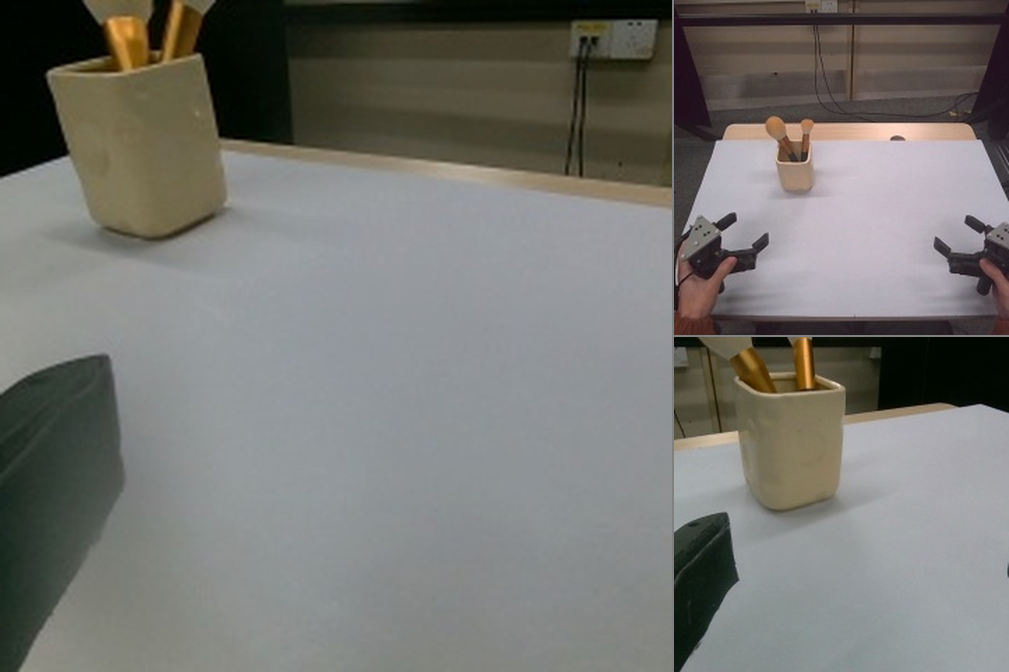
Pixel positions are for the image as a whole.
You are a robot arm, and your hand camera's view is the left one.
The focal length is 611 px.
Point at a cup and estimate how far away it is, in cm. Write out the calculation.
Location: (141, 141)
Edges: (126, 74), (163, 235)
Size in the image = √((163 - 126)² + (235 - 74)²) = 165 px
Physical size ≈ 10.1 cm
Depth = focal length · physical size / size in the image = 611 · 10.1 / 165 = 37.4 cm
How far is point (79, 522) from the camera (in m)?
0.076
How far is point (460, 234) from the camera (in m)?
0.386
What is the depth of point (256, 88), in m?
1.353
